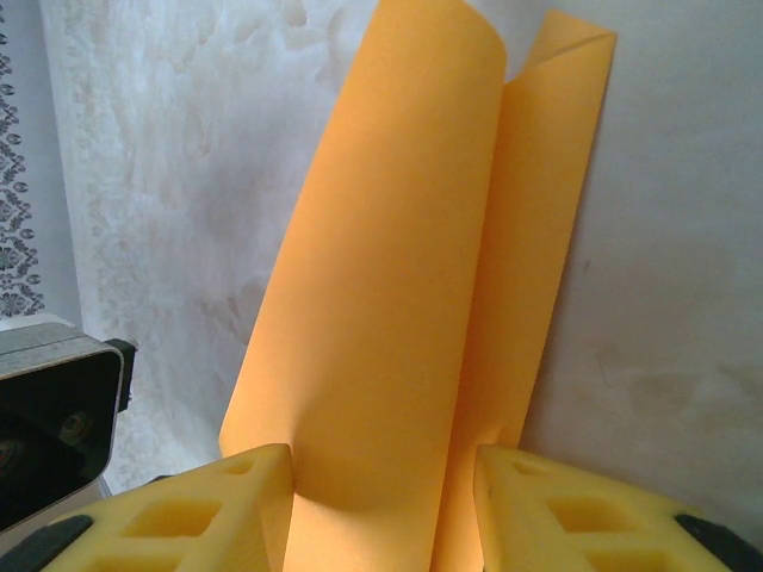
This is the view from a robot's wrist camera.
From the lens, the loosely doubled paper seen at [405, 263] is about three inches away.
